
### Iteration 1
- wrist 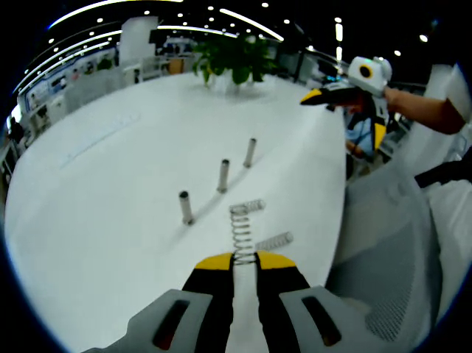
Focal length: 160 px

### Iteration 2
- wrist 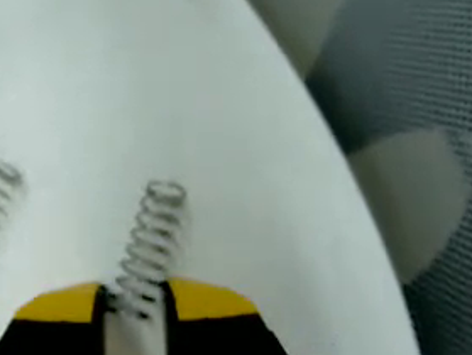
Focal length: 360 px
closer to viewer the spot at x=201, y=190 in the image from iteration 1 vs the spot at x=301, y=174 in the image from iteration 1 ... The spot at x=201, y=190 in the image from iteration 1.
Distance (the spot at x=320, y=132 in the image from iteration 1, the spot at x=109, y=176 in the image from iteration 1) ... 24.9 inches.
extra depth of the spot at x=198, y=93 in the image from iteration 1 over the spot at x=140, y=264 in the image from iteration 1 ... 17.3 inches.
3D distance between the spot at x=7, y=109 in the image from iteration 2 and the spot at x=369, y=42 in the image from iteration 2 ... 7.7 inches.
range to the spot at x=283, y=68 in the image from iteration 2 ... 7.1 inches.
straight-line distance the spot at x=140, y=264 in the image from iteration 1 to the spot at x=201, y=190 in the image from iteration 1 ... 5.7 inches.
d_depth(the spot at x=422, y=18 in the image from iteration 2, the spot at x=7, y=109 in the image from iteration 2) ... 1.1 inches.
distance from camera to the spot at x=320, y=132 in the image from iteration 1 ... 20.0 inches.
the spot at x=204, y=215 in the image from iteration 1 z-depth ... 8.3 inches.
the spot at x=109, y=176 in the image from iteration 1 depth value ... 8.5 inches.
